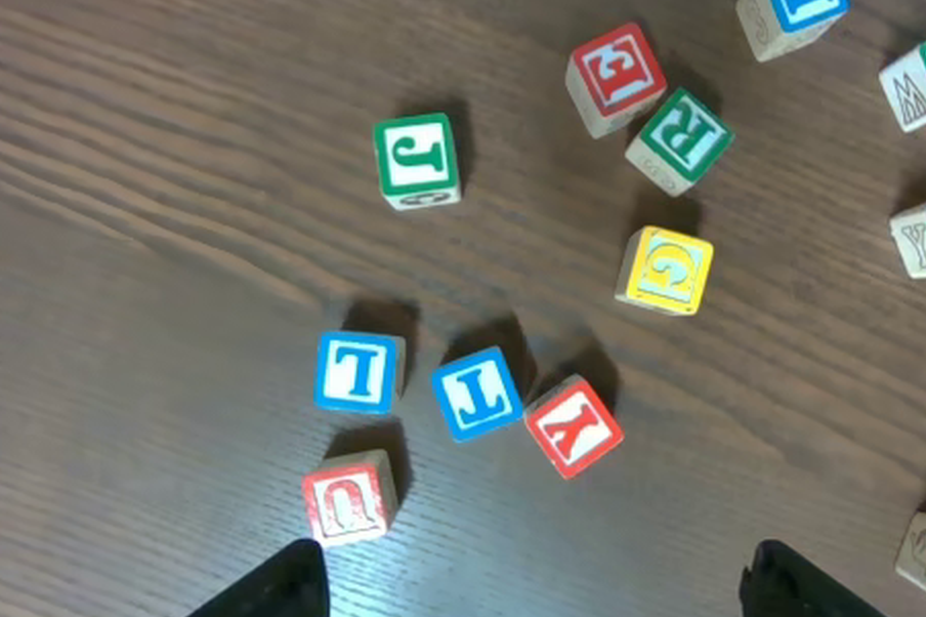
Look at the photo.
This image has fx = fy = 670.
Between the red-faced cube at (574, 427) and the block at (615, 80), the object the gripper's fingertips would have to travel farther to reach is the block.
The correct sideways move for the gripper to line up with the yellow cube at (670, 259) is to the right.
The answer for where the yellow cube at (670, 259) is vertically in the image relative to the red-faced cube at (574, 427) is up.
